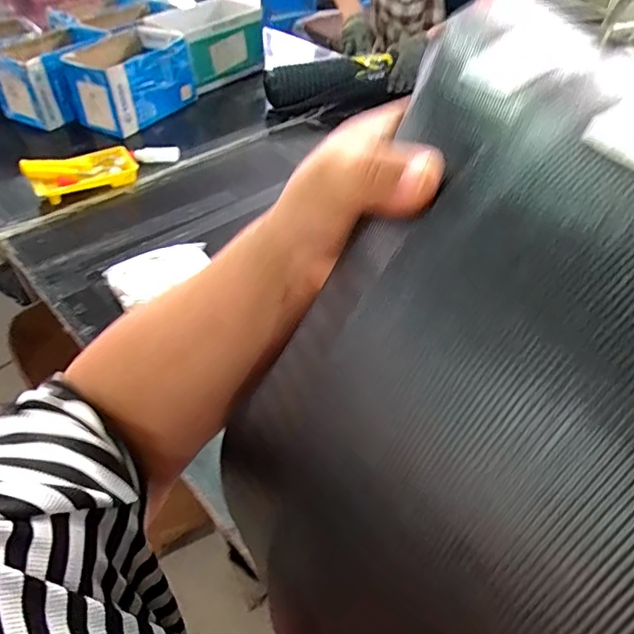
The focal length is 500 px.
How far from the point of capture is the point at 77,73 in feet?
3.661

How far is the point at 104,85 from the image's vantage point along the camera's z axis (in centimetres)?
104.7

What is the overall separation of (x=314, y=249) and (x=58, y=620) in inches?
7.60

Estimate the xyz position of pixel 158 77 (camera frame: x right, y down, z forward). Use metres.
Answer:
(-0.362, -0.548, 1.135)

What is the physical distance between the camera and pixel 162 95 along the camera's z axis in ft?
3.828

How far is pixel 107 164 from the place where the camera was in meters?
0.994

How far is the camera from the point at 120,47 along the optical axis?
122.0 cm

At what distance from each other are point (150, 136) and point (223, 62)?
12.37 inches

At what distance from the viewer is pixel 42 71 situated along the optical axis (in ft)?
3.307

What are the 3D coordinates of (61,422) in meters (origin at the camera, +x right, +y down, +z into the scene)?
(-0.145, 0.060, 0.283)

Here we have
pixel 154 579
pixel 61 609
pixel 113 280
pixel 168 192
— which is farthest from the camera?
pixel 168 192

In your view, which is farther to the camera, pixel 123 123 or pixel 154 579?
pixel 123 123

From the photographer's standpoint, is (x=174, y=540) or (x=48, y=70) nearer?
(x=48, y=70)

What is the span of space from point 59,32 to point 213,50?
0.354m

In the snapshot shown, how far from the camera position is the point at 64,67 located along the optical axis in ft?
3.545

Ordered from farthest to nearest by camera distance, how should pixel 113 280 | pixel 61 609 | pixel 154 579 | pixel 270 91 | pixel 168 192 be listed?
pixel 270 91 > pixel 168 192 > pixel 113 280 > pixel 154 579 > pixel 61 609

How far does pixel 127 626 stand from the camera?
0.233m

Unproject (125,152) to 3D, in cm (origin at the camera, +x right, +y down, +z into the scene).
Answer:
(-39.0, -33.5, 101.2)

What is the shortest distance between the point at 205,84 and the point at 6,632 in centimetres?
133.8

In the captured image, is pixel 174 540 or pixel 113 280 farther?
pixel 174 540

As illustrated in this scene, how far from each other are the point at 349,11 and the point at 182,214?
36.69 inches

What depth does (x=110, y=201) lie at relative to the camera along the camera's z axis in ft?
3.171

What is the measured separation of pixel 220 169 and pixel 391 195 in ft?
3.406
